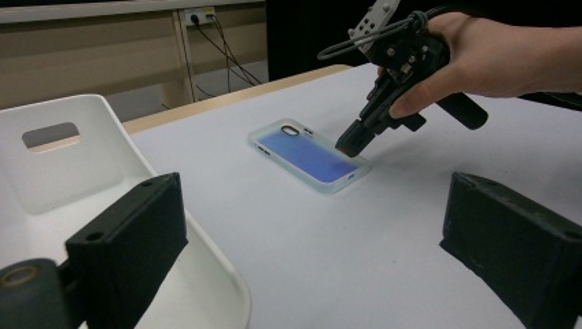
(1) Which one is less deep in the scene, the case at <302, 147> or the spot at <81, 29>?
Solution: The case at <302, 147> is closest.
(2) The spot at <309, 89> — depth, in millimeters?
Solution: The camera is 565 millimeters from the spot at <309, 89>.
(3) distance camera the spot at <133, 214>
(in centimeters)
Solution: It's roughly 6.6 centimeters from the lens.
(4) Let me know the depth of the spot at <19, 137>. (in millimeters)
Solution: Around 251 millimeters.
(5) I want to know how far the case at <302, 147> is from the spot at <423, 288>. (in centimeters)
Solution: The distance is about 21.8 centimeters.
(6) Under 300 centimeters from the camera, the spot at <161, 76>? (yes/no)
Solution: Yes.
